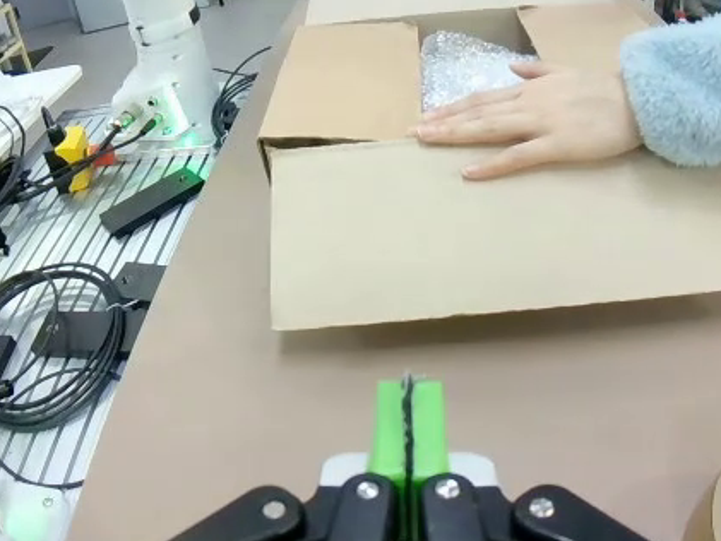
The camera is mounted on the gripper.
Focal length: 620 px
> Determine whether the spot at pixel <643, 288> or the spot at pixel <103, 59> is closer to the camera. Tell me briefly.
The spot at pixel <643, 288>.
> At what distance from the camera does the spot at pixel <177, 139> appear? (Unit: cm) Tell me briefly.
Estimated at 93.5 cm.
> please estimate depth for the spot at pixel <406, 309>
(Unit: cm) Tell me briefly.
Somewhere near 37.1 cm.
